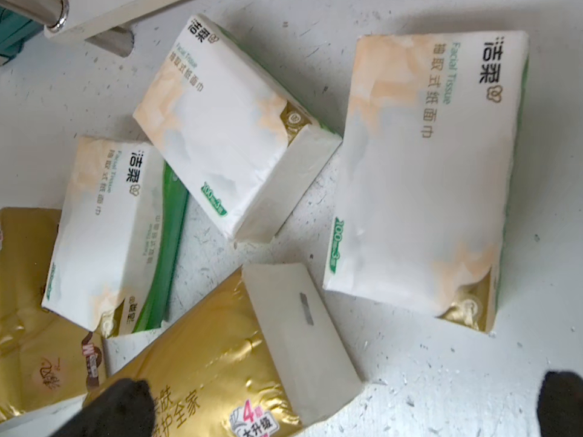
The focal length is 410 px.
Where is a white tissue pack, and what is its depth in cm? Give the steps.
Pixel: (438, 90)
Opposite edges: (408, 307), (443, 34)
Apparent size = sqrt((443 - 408)^2 + (307 - 34)^2) = 275 px
True size ≈ 13.1 cm
Distance = focal length * true size / apparent size = 410 * 13.1 / 275 = 19.5 cm
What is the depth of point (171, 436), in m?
0.227
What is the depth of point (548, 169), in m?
0.231
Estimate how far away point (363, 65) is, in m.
0.227
